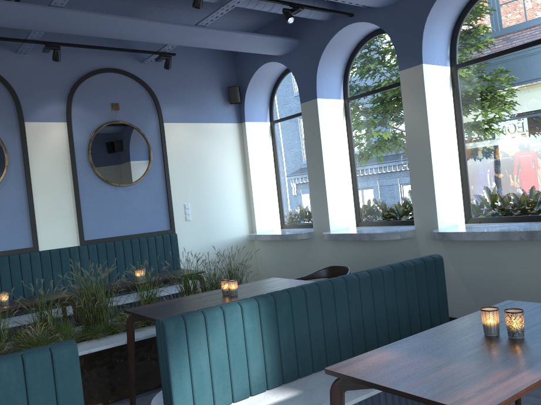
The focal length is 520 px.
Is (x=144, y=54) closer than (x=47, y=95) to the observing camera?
No

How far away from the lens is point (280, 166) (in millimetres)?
8065

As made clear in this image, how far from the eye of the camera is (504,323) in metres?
2.52

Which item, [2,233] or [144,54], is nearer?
[2,233]

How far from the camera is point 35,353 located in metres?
2.11

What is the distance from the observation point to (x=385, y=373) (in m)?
2.00

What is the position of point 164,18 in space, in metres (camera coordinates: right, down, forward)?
(-1.34, -2.34, 6.61)

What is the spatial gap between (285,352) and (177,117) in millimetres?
5075

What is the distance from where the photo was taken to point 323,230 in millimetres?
6666

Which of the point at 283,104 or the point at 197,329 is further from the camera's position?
the point at 283,104

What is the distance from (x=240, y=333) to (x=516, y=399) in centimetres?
137

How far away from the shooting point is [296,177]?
778cm

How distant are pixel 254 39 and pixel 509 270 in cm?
385

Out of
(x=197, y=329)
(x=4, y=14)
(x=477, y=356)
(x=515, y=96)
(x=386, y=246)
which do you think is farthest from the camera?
(x=386, y=246)

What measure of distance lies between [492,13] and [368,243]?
271 cm

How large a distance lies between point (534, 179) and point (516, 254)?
815 millimetres

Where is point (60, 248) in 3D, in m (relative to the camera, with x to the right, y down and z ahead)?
(-2.53, 0.55, 6.21)

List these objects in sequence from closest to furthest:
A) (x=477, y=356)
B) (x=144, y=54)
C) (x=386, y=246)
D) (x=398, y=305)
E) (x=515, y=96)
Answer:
(x=477, y=356), (x=398, y=305), (x=515, y=96), (x=386, y=246), (x=144, y=54)

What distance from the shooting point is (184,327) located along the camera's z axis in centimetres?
250

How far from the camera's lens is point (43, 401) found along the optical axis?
6.87 ft

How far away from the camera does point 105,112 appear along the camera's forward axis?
21.9 feet

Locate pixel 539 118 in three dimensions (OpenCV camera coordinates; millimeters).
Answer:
(2514, -785, 4908)

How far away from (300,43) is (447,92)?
2.09m
